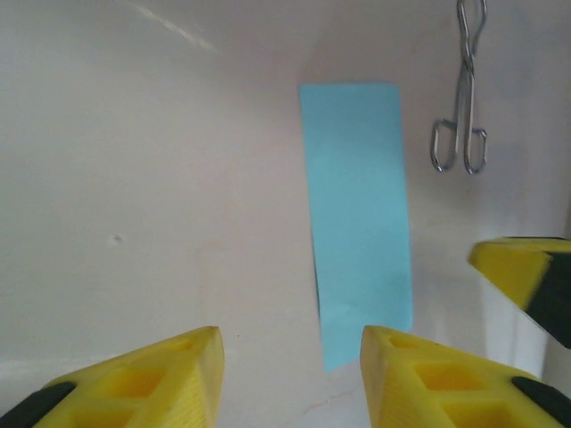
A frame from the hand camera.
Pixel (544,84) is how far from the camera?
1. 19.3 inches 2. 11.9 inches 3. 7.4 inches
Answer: 1
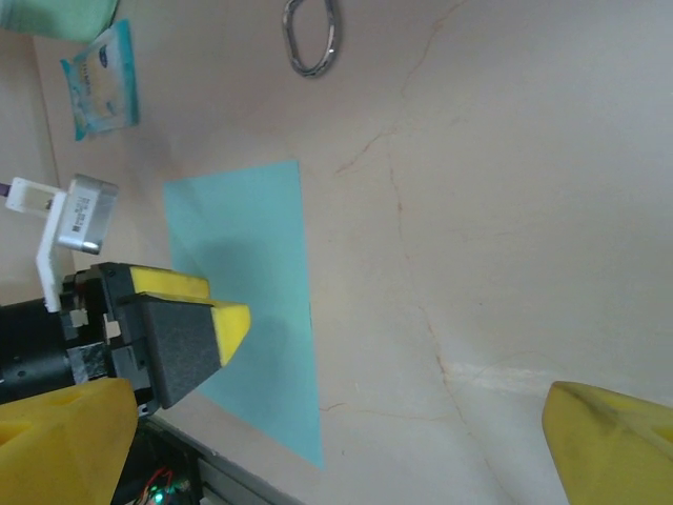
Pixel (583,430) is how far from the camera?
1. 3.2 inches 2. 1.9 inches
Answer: 1
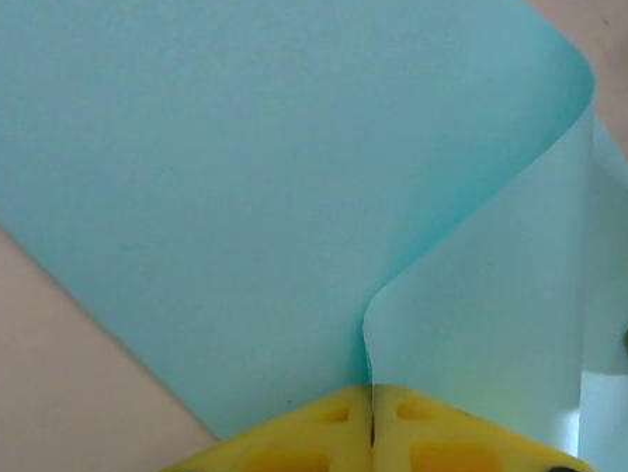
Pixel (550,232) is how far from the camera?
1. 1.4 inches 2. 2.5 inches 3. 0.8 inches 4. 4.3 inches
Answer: 4
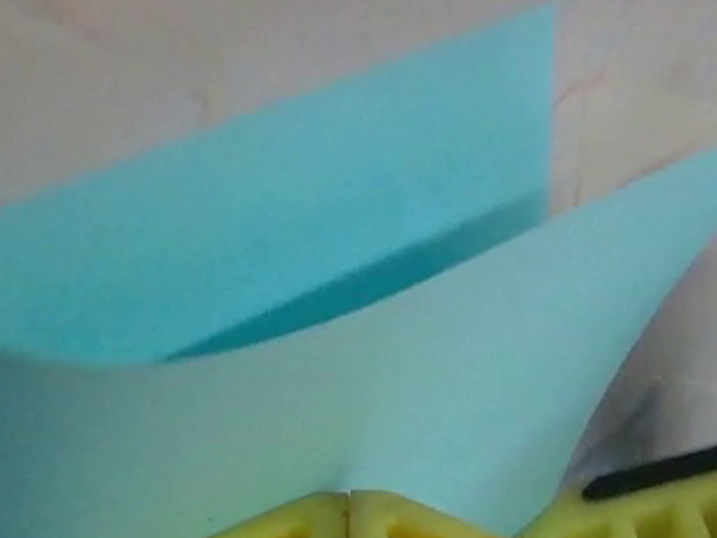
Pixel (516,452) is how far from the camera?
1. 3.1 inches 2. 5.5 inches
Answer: 2
